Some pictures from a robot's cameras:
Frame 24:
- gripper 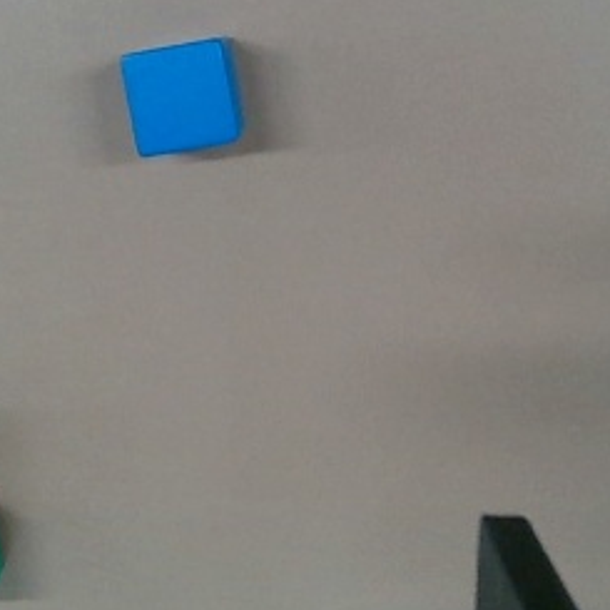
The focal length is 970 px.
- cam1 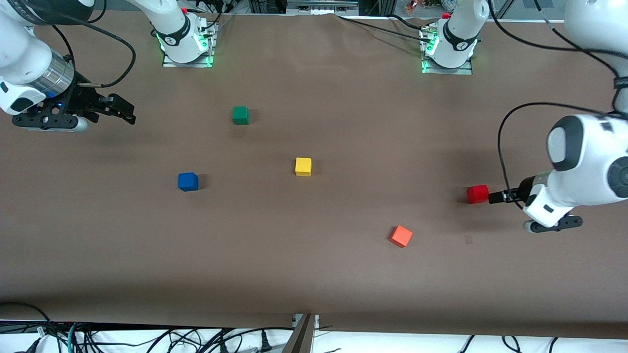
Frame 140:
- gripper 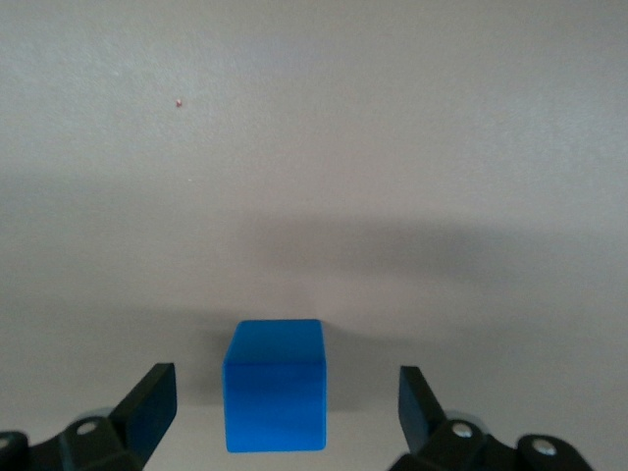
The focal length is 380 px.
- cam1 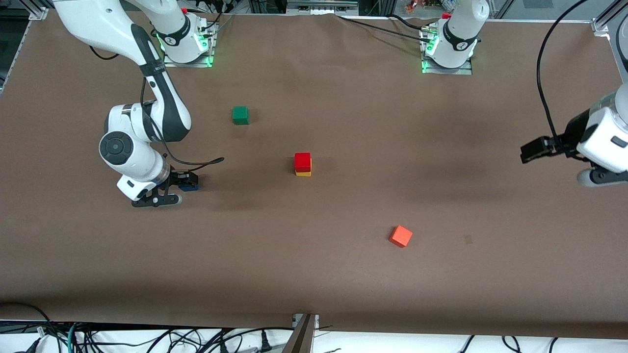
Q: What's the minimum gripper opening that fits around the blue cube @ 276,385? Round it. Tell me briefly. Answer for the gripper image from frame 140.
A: Best guess: 5 centimeters.
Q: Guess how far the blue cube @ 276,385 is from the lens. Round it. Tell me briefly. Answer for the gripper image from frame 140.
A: Somewhere near 18 centimeters.
